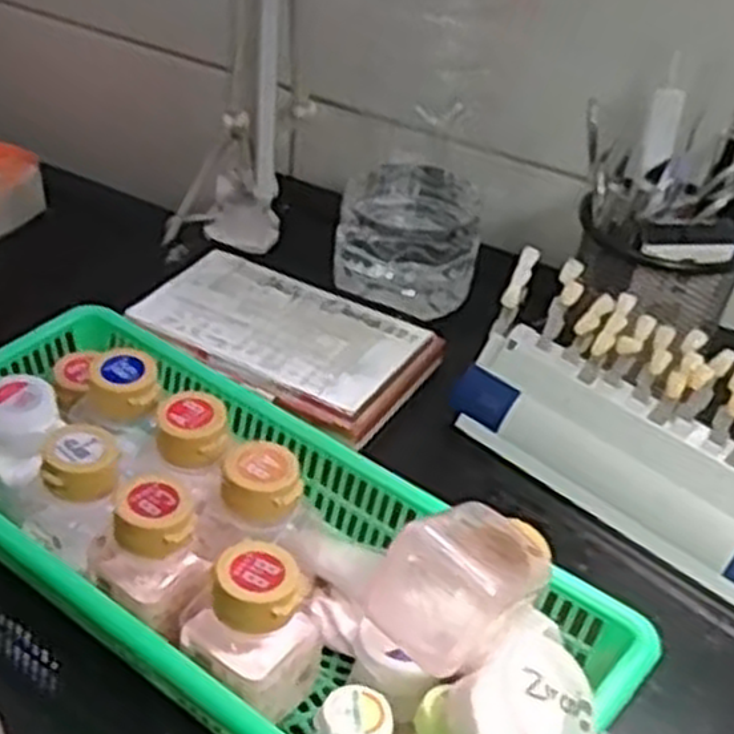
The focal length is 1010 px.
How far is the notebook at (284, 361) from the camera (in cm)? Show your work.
Endpoints: (179, 271), (408, 400)
Physical span: about 14.2 cm
Span in pixels = sqrt((408 - 179)^2 + (400 - 271)^2) = 263 px
Depth = focal length * physical span / span in pixels = 1010 * 14.2 / 263 = 54.5 cm
